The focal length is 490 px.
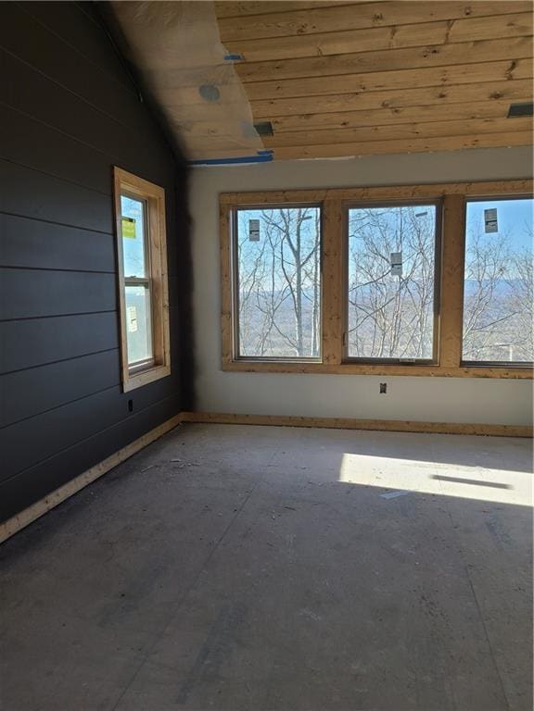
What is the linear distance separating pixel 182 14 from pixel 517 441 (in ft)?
13.4

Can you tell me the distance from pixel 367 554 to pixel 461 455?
1743 millimetres

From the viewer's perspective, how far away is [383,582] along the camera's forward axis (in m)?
2.14

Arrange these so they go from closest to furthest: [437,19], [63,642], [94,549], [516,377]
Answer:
[63,642] < [94,549] < [437,19] < [516,377]

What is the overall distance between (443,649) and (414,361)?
9.77 feet

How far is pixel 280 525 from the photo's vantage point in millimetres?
2674

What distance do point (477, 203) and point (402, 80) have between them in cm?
132

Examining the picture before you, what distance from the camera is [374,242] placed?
14.5ft

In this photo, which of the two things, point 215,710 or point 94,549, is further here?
point 94,549

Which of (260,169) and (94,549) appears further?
(260,169)

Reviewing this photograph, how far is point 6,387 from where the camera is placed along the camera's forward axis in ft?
8.06

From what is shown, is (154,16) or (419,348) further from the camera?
(419,348)

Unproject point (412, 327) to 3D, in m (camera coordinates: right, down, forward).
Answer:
(1.32, -0.26, 4.46)

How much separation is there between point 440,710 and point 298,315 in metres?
3.49

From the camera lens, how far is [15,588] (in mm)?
2102

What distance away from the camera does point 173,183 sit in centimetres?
458

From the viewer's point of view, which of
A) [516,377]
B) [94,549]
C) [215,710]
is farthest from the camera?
[516,377]

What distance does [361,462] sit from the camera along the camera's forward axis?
3.67 m

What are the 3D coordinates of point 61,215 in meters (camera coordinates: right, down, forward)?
(-1.21, -0.83, 2.90)

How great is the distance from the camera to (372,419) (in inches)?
179

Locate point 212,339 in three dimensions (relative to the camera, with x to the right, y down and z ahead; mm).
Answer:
(-525, -157, 4762)

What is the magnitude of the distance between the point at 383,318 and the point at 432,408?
93 cm

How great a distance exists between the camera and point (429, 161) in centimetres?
422
